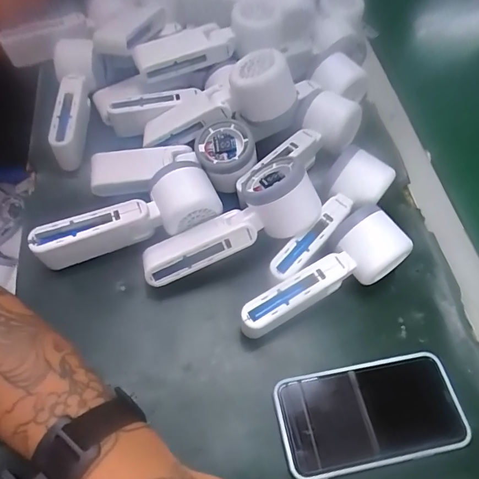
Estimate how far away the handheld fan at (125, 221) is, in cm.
38.2
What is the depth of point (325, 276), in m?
0.334
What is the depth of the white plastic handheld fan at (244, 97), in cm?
42.1
